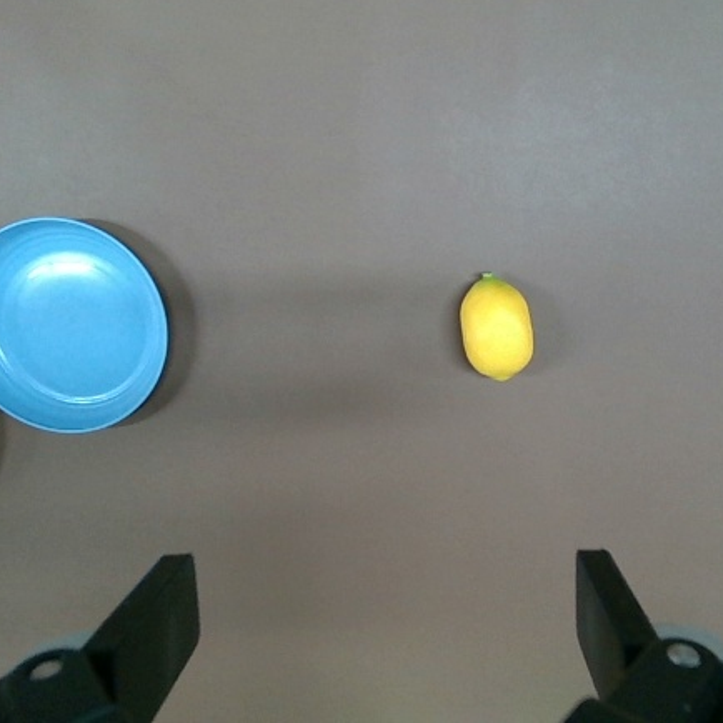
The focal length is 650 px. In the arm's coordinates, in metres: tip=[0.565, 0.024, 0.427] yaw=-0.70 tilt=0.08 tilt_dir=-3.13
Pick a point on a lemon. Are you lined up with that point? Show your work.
Lemon: at (495, 314)
Spot straight below the gripper: (441, 313)
Error right in the picture ~ 0.046 m
Error up in the picture ~ 0.006 m
Picture right, in the arm's axes = (cos(yaw), sin(yaw)) = (cos(-0.70), sin(-0.70)) = (0.765, -0.644)
Picture up, in the arm's axes = (-sin(yaw), cos(yaw)) = (0.644, 0.765)
Move = error right * picture right + error up * picture up = 0.046 * (0.765, -0.644) + 0.006 * (0.644, 0.765) = (0.039, -0.025) m
New position = tip + move = (0.565, 0.024) + (0.039, -0.025) = (0.604, -0.001) m
Length of the move = sqrt(0.039**2 + (-0.025)**2) = 0.046 m
Lined up (within 0.02 m)? 0.046 >= 0.02, so no
